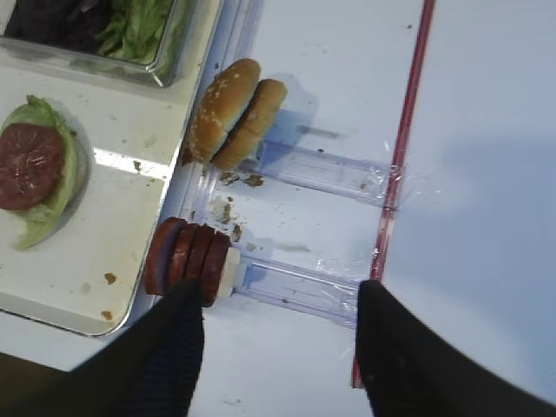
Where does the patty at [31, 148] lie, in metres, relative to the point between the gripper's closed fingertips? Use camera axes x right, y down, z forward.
(-0.218, -0.067, 0.253)

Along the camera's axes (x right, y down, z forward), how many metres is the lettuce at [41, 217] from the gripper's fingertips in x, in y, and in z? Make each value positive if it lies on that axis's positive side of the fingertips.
(-0.204, -0.006, 0.244)

